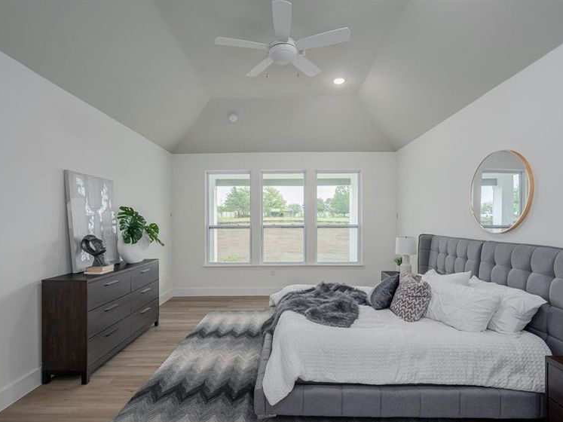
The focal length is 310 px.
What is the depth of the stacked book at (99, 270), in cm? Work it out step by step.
Opposite edges: (83, 272), (114, 268)
Physical size ≈ 30.2 cm
Size in the image = √((114 - 83)² + (272 - 268)²) = 31 px
Depth = focal length · physical size / size in the image = 310 · 30.2 / 31 = 302.0 cm
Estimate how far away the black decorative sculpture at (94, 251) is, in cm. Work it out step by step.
Opposite edges: (86, 235), (105, 265)
Physical size ≈ 36.6 cm
Size in the image = √((105 - 86)² + (265 - 235)²) = 36 px
Depth = focal length · physical size / size in the image = 310 · 36.6 / 36 = 315.2 cm
